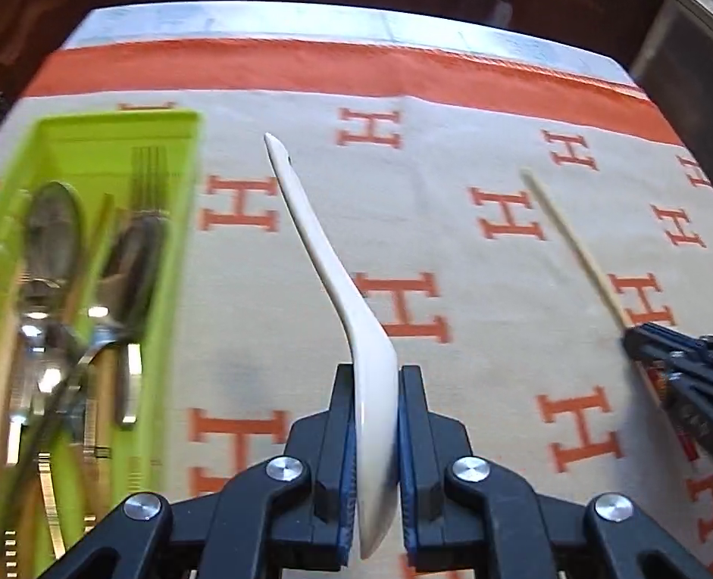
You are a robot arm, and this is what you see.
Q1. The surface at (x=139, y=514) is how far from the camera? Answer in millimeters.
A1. 67 millimeters.

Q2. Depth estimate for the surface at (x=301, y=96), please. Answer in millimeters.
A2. 340 millimeters.

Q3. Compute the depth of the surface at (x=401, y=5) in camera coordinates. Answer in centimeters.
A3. 72.4 centimeters.

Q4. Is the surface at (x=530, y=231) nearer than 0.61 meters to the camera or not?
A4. Yes.

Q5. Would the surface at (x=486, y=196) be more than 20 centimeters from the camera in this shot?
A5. Yes.

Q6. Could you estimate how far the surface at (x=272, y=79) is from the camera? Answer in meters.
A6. 0.349 meters.

